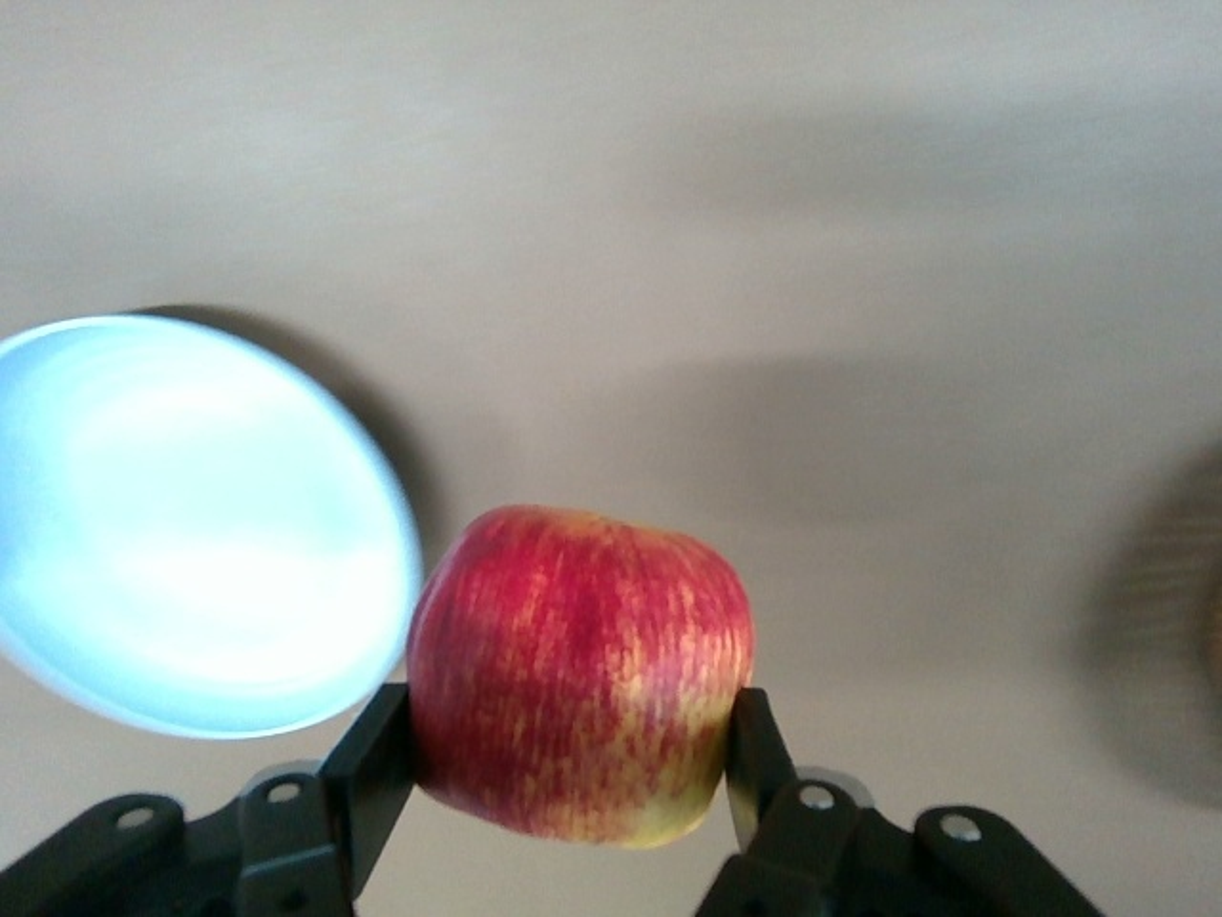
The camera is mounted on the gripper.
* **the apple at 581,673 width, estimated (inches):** 2.4
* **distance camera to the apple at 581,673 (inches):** 4.9
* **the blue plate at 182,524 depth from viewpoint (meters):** 0.323
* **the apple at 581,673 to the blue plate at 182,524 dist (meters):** 0.272
